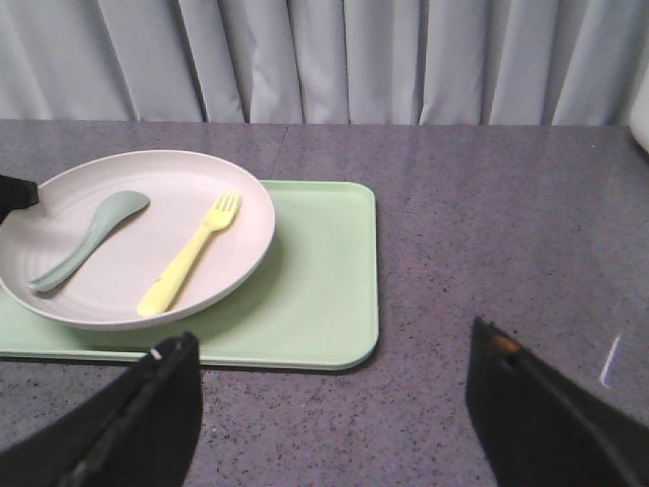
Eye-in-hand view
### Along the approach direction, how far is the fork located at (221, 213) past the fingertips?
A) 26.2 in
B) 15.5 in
B)

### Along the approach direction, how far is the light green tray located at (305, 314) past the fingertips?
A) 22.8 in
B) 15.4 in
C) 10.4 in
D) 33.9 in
C)

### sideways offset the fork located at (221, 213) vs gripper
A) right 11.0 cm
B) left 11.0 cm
B)

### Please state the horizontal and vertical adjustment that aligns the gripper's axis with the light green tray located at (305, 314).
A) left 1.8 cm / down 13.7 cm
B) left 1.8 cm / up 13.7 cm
A)

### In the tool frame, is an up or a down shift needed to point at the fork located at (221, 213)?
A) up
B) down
B)

